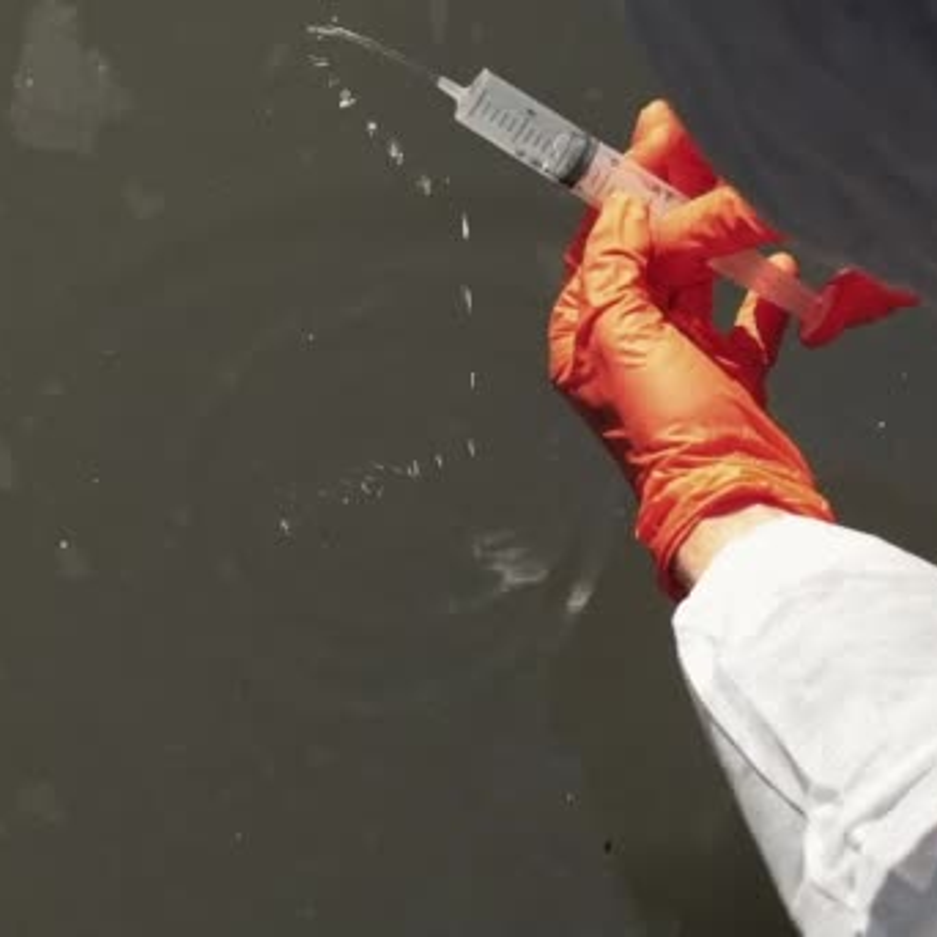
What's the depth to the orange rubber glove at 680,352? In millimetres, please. 1014 millimetres
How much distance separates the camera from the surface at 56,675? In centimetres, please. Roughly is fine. 115 centimetres
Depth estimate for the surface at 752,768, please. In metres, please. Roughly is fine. 0.93 metres
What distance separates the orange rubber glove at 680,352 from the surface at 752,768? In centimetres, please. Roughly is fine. 17 centimetres
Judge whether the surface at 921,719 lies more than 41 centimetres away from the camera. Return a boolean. True
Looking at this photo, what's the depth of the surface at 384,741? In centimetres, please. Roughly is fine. 115 centimetres
